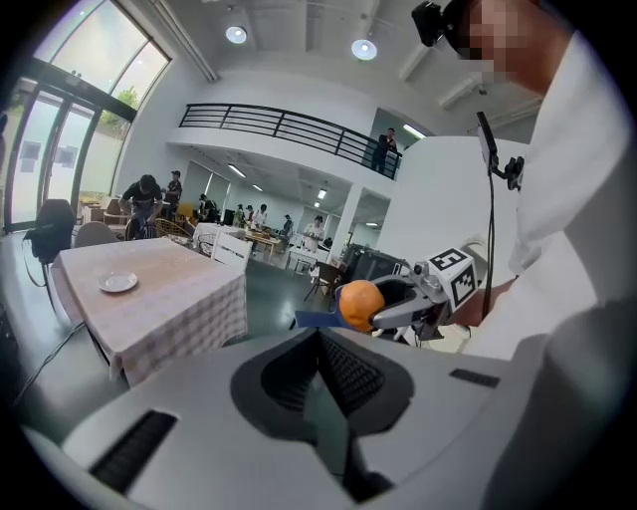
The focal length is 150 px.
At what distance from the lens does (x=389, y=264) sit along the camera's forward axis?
2080mm

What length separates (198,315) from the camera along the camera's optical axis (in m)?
0.439

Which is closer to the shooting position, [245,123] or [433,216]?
[433,216]

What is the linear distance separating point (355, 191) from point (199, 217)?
5.728 meters

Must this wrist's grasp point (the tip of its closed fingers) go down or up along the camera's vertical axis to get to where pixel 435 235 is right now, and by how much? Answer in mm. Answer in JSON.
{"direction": "up", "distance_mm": 335}

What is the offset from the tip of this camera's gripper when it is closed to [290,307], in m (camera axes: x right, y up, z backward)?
(-0.450, -0.769, -2.155)

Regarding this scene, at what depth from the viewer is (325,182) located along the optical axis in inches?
163.54

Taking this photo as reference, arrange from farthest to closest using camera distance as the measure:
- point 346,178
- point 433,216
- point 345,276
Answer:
point 346,178 → point 345,276 → point 433,216

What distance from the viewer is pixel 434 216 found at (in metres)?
1.933

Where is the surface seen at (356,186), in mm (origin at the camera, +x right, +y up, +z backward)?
(864, 1534, -3166)

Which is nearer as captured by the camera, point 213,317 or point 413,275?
point 413,275

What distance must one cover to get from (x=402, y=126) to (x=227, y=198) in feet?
23.683

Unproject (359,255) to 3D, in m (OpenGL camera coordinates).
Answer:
(0.672, -0.011, -2.392)

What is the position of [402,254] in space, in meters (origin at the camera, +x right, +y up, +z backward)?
(1.510, 0.006, -2.498)

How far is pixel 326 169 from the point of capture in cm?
304.7

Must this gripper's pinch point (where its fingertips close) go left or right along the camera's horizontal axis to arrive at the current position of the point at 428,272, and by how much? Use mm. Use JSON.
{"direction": "right", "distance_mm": 182}

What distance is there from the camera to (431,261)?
0.229 m

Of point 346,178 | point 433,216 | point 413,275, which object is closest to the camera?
point 413,275

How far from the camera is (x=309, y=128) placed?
2.906 m

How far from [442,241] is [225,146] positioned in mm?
4658

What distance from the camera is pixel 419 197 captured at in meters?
2.323

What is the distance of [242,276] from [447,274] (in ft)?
2.825

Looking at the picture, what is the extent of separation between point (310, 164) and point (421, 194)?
7.632ft

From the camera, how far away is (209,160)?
14.273 ft

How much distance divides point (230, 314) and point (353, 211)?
3166mm

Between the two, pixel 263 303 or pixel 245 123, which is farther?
pixel 245 123

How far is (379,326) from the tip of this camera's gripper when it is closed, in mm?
126
